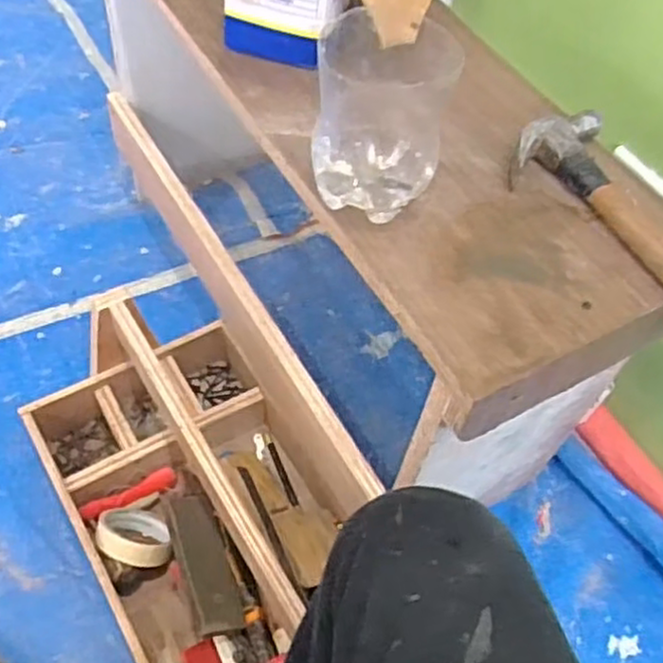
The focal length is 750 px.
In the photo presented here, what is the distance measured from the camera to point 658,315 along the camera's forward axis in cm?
55.9

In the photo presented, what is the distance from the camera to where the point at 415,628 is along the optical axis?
435mm

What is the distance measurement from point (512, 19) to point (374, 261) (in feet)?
1.484

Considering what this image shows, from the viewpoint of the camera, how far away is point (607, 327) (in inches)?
20.97

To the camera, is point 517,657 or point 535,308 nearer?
point 517,657

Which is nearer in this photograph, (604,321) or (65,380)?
(604,321)

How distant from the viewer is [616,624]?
2.762ft

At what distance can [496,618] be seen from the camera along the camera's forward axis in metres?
0.441

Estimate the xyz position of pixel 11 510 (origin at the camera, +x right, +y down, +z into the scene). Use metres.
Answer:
(-0.373, 0.209, 0.854)

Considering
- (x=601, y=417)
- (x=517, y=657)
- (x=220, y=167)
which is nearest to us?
(x=517, y=657)

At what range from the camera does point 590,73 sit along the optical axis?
0.792 metres

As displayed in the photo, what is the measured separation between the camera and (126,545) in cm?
77.4

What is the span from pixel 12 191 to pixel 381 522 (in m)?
0.900

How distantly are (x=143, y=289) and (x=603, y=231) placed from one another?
2.174ft

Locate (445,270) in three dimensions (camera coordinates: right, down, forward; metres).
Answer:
(0.083, -0.045, 0.550)

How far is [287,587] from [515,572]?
0.245 meters

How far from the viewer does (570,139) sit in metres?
0.607

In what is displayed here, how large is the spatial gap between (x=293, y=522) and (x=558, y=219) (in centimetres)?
44.2

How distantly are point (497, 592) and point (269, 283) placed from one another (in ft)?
2.282

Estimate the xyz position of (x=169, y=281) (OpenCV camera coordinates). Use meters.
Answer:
(-0.232, -0.071, 1.062)

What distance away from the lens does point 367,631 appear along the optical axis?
17.42 inches

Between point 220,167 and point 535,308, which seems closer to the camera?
point 535,308

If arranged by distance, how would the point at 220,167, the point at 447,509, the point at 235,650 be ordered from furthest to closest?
the point at 220,167 → the point at 235,650 → the point at 447,509
